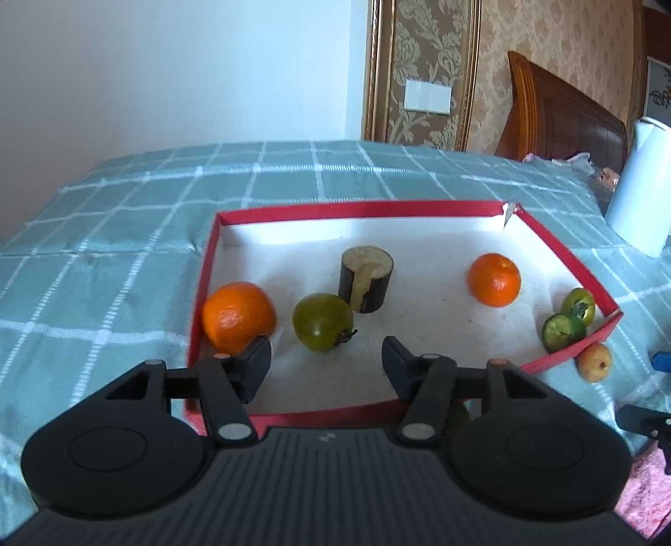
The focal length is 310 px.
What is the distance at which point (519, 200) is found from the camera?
41.7 cm

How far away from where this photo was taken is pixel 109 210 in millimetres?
334

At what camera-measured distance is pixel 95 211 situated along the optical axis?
1.086 feet

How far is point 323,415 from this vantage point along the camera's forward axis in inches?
4.77

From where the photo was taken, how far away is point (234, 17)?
566mm

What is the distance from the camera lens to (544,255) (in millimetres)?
265

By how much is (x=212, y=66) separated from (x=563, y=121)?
1393 millimetres

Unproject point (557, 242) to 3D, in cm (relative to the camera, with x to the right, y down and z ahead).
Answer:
(23.3, -2.4, 25.1)

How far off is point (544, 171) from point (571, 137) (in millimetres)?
835

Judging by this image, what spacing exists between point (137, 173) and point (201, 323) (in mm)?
403

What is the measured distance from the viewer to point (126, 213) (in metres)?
0.325

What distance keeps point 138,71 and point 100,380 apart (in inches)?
29.82

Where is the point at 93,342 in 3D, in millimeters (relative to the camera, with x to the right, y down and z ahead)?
(-166, 54, 173)

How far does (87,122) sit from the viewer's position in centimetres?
56.6

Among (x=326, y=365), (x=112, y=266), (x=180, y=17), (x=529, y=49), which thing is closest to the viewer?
(x=326, y=365)

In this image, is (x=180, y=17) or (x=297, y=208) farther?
(x=180, y=17)

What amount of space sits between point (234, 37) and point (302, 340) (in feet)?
2.540

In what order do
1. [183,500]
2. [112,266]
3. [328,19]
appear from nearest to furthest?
[183,500] < [112,266] < [328,19]

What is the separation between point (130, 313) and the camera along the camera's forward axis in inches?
7.83

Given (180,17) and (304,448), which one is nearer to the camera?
(304,448)

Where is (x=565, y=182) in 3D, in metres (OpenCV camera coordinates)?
(0.571, -0.199, 0.567)

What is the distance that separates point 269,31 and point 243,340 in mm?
787

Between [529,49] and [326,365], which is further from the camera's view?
[529,49]
